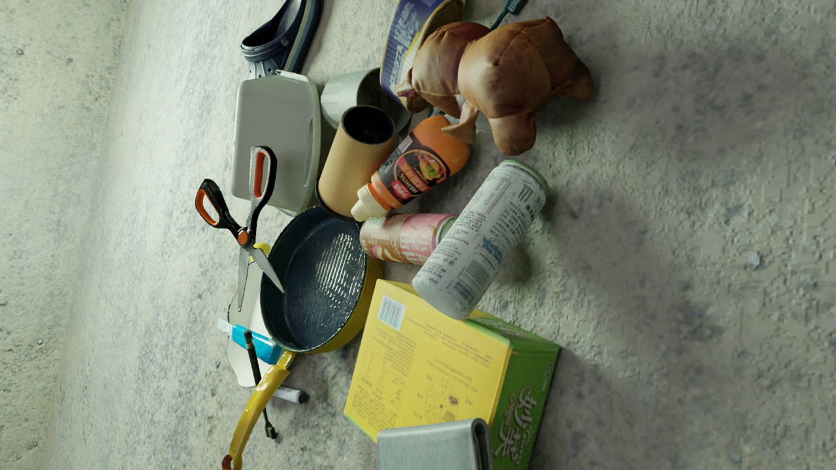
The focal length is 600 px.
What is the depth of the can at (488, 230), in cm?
53.5
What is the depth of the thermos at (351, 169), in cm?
71.4
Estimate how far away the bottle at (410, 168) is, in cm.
66.1
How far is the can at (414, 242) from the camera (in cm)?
66.4
